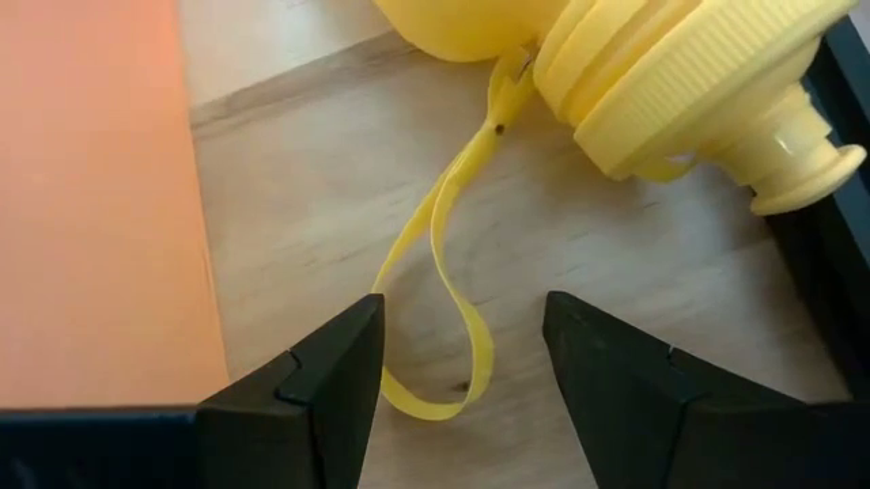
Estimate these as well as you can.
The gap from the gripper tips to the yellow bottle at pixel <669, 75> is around 6.7cm.
